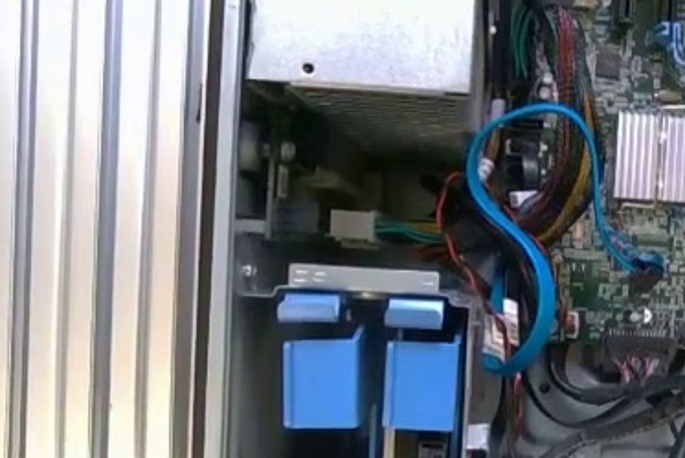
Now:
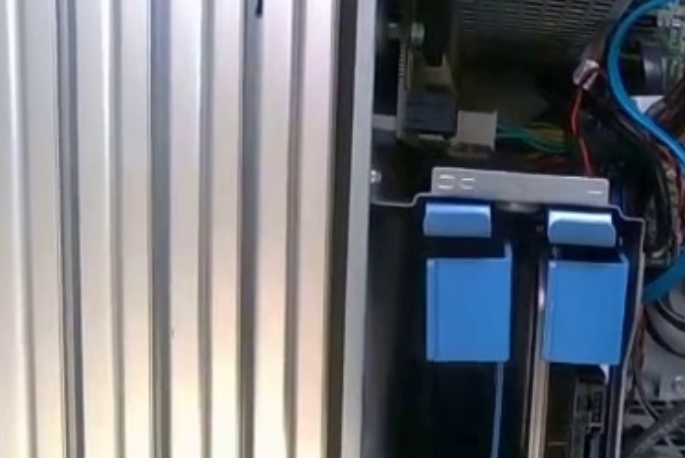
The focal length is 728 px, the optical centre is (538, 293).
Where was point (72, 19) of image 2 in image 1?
[31, 126]
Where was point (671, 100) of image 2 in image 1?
[541, 195]
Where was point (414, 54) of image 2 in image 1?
[288, 167]
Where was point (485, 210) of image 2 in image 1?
[335, 299]
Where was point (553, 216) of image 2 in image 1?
[392, 303]
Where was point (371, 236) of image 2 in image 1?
[240, 322]
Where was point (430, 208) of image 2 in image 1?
[287, 298]
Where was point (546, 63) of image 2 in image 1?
[443, 161]
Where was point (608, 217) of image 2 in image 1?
[440, 304]
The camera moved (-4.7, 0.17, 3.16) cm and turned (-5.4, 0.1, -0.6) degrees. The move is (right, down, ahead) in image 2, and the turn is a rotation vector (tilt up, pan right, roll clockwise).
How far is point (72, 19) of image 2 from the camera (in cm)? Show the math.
In image 1: (31, 126)
Lens distortion: too large to triangulate
Estimated depth ≈ 31.3 cm
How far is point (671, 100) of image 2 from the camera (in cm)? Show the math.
In image 1: (541, 195)
Lens distortion: small
Corrected for the turn = (541, 195) rotated by (5.4, -0.1, 0.6) degrees = (541, 124)
Shift in x = 541 - 671 = -130 px
Pixels from centre = 541 - 538 = 3 px
Depth = (focal length * move right - pixels from centre * move ahead) / shift = (728 * (-4.7) - 3 * 3.16) / (-130) = (-3421.6 - 9.48) / (-130) = -3431.08 / (-130) = 26.4 cm
